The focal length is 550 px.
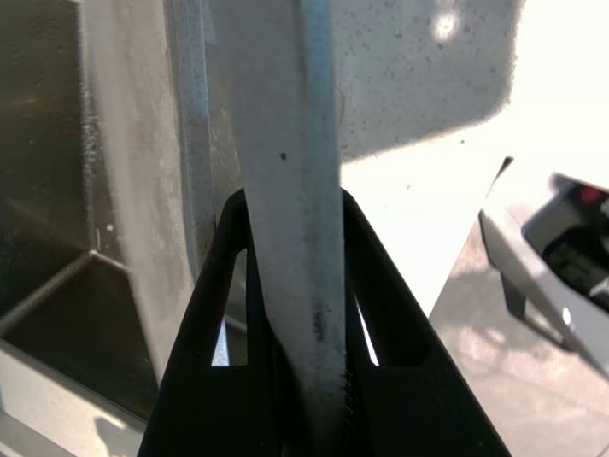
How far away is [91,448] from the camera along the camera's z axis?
32.13 inches

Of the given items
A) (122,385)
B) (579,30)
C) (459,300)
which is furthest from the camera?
(459,300)

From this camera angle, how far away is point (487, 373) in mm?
1603

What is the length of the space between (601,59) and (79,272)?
813 mm

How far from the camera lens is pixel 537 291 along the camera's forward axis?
114.8 centimetres

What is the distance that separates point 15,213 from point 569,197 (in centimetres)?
91.9

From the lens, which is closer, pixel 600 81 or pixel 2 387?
pixel 600 81

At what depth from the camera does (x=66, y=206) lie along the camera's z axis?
828 mm

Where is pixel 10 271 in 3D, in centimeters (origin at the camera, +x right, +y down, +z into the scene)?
(-44.1, 6.4, 76.9)

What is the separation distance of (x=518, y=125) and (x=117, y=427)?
0.656 meters

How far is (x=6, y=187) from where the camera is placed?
693mm

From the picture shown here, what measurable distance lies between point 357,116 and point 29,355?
2.144ft

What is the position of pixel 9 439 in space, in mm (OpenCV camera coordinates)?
(-489, 351, 854)

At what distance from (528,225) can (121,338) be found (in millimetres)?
763

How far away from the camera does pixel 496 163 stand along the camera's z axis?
36.6 cm

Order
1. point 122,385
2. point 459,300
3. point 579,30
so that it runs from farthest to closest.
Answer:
point 459,300 > point 122,385 > point 579,30

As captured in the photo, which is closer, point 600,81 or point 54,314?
point 600,81

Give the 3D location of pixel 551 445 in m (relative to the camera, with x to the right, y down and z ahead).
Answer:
(0.670, 0.599, 1.624)

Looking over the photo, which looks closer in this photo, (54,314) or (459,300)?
(54,314)

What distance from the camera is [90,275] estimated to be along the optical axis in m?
0.896

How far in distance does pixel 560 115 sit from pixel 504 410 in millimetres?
1467

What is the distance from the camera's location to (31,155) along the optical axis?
2.334 feet

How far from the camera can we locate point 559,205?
40.96 inches
